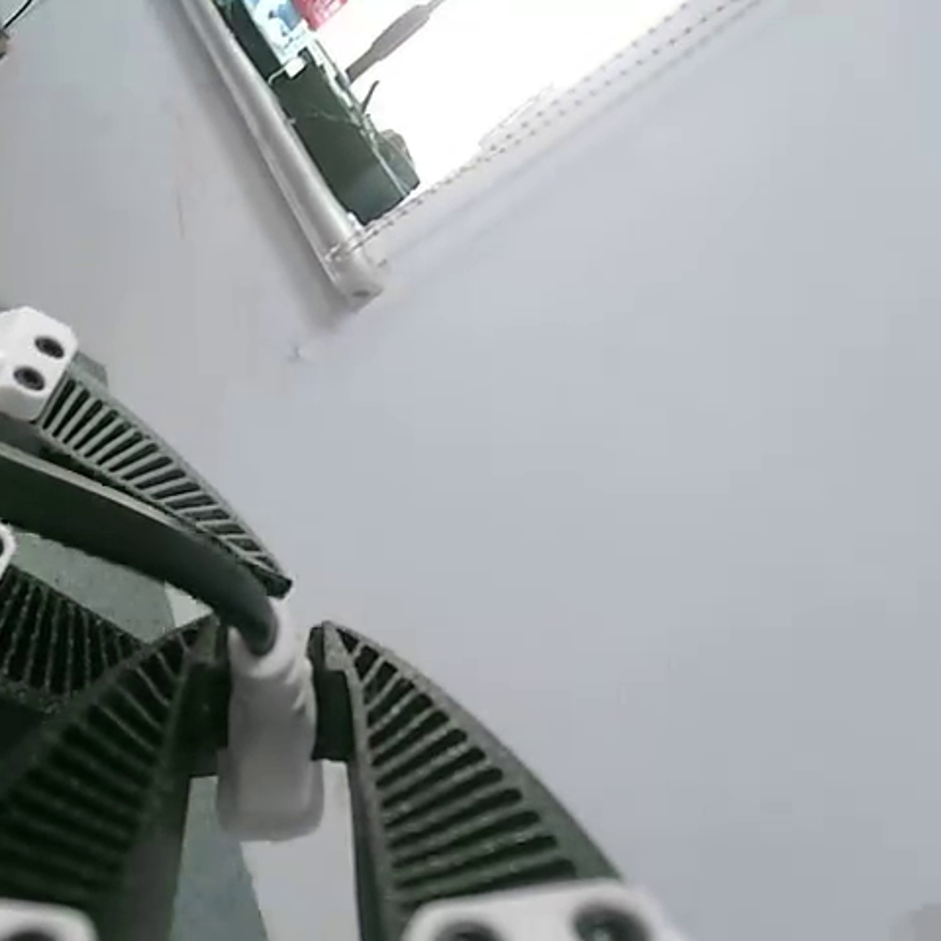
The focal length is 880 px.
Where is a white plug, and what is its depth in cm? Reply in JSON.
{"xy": [271, 736], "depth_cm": 11.3}
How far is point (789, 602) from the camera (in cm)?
48.4
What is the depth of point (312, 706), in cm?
11.6
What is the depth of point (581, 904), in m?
0.073
